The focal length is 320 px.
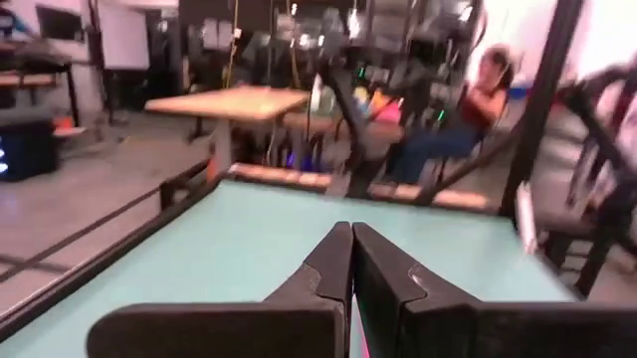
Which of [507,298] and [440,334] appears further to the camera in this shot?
[507,298]

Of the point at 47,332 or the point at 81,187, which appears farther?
the point at 81,187

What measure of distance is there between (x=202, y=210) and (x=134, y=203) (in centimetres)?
228.5

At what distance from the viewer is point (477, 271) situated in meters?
0.595

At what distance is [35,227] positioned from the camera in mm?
2181

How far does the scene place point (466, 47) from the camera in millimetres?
528

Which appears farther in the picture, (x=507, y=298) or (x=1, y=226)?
(x=1, y=226)

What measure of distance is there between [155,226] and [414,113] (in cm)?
54.3

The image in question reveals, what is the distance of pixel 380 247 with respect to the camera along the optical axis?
0.278 ft

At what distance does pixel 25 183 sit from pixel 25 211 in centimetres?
67.4

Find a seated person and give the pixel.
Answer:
(468, 110)

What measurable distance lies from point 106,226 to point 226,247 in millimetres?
2157

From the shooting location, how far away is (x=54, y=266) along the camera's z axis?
1.823 m

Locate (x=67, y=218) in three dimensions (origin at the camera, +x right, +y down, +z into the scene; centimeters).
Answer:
(-185.7, 27.1, 232.8)

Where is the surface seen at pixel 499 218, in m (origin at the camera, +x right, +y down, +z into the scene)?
(0.453, 0.094, 0.816)

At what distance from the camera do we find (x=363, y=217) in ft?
2.534

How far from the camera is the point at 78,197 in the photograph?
2652 millimetres

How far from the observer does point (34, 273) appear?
5.724 feet
